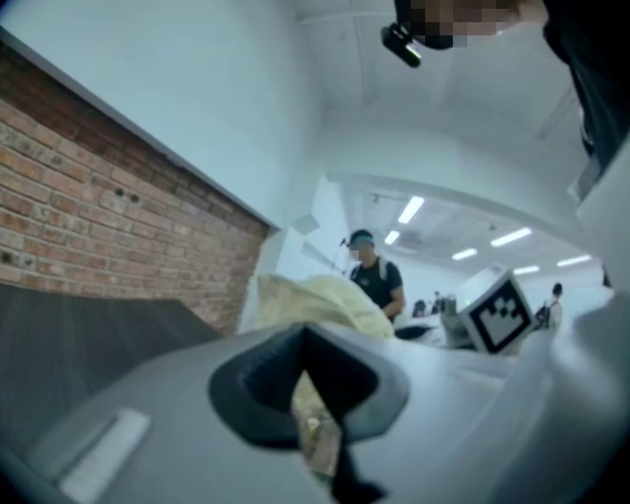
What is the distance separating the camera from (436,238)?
14.273 ft

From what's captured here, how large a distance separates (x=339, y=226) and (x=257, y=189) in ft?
9.761

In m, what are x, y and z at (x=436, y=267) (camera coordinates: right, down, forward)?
(4.175, 0.571, 5.110)

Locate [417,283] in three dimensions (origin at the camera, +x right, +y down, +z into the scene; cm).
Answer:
(348.9, 107.4, 522.2)

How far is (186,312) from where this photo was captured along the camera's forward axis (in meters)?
0.644

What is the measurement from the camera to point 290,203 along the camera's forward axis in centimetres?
140.0

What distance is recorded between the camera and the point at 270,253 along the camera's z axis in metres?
1.373

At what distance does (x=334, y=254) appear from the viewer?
152.29 inches

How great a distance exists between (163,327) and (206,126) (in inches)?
32.99

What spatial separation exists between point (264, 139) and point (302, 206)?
2.039 ft

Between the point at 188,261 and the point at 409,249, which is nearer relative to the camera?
the point at 188,261

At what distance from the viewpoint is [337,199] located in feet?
10.044

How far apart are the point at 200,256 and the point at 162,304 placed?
13.05 inches

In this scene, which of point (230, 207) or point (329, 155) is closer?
point (230, 207)

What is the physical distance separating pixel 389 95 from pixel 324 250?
2483 mm

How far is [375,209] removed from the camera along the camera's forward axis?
155.00 inches

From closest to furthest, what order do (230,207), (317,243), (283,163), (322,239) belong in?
(230,207)
(283,163)
(317,243)
(322,239)

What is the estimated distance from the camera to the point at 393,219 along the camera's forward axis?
13.738 feet

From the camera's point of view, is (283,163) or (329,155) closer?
(283,163)

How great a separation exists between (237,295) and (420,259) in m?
5.865

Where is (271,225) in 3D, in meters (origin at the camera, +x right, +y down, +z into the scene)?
(-0.351, -0.216, 1.313)

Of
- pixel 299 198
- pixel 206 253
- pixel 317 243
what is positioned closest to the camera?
pixel 206 253

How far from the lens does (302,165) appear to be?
144.1 centimetres
